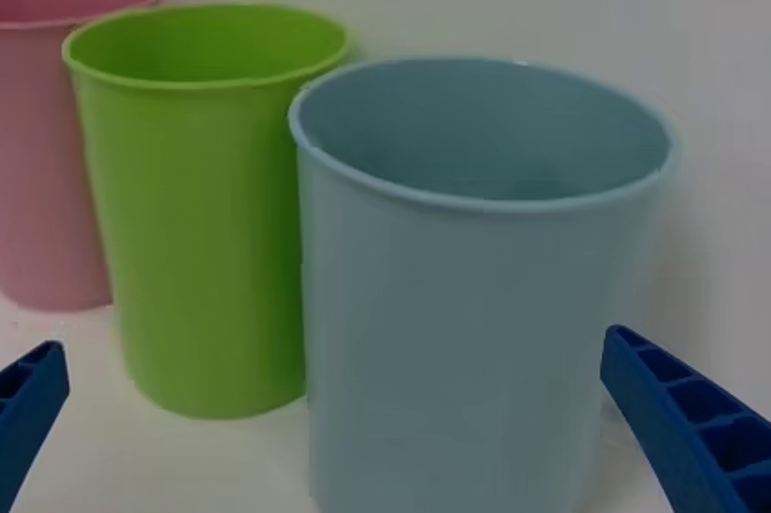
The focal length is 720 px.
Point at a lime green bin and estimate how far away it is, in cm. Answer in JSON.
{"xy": [191, 157], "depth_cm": 36.2}
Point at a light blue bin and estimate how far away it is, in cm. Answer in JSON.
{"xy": [460, 275], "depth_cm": 25.8}
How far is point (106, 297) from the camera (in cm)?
54.0
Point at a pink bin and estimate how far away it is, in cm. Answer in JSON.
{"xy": [10, 97], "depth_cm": 45.2}
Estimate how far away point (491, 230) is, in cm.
24.6
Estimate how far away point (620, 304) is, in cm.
28.8
